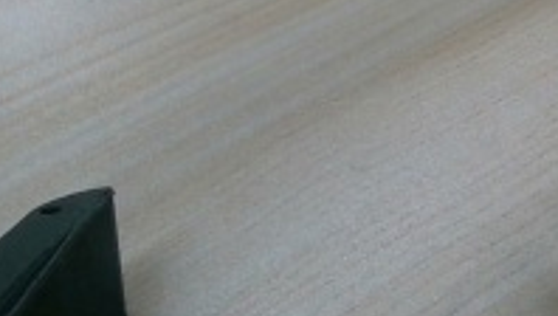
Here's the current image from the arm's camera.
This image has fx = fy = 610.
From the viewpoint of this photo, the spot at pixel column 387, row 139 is 126 mm away.
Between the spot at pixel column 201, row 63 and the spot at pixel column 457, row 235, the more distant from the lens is the spot at pixel column 201, row 63.
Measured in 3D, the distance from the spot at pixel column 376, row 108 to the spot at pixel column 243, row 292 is 48 mm.
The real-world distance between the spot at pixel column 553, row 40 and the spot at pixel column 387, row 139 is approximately 49 mm.
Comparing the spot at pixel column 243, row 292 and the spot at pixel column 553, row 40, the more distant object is the spot at pixel column 553, row 40.
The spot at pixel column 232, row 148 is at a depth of 126 mm.
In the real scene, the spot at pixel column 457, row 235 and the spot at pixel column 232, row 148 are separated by 48 mm, point to point.
